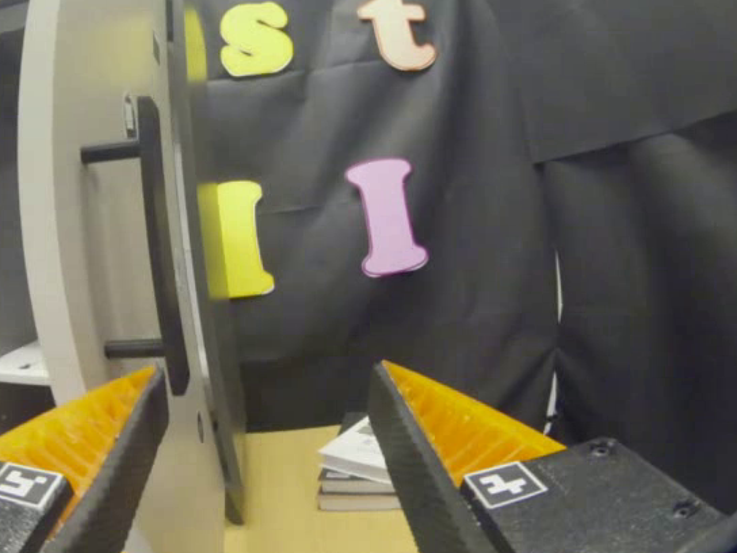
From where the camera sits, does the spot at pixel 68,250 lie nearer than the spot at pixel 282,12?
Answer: Yes.
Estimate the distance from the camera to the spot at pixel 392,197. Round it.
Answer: 89 cm.
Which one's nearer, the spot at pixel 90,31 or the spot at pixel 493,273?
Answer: The spot at pixel 90,31.
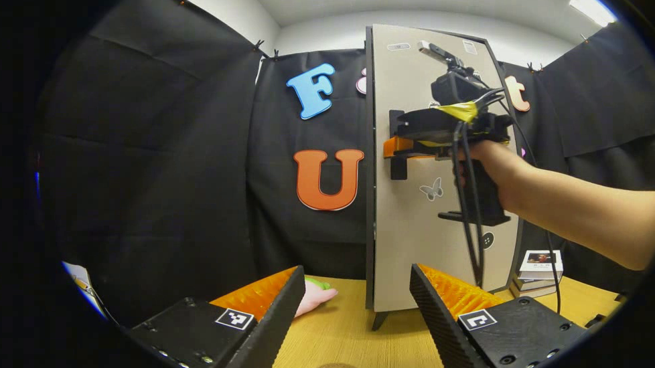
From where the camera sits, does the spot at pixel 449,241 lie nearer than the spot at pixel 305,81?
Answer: Yes.
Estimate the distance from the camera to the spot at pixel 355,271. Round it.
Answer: 90 cm.
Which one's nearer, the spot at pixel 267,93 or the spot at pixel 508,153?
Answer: The spot at pixel 508,153.
